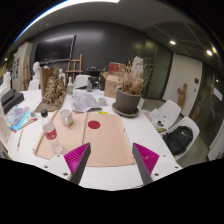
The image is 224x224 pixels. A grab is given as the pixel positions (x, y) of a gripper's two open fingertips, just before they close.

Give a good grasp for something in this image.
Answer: [[39, 123], [53, 113]]

